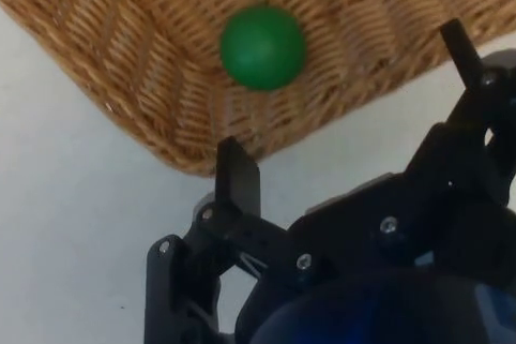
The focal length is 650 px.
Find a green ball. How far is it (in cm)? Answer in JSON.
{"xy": [263, 48], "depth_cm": 31.7}
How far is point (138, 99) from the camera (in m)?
0.33
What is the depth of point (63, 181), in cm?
43.4
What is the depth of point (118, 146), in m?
0.41
